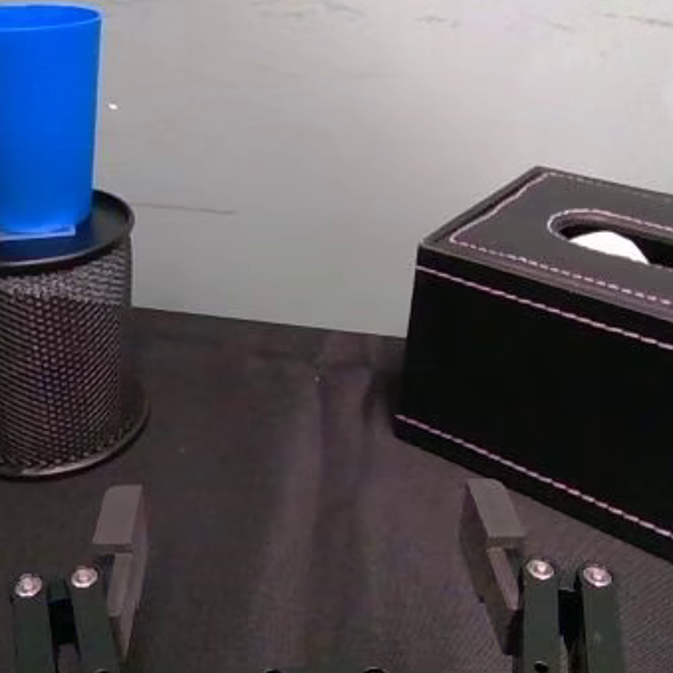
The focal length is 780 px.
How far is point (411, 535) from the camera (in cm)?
29.3
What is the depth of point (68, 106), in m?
0.290
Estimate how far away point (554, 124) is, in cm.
60.4
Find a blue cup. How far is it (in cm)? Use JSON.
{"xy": [20, 62], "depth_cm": 27.4}
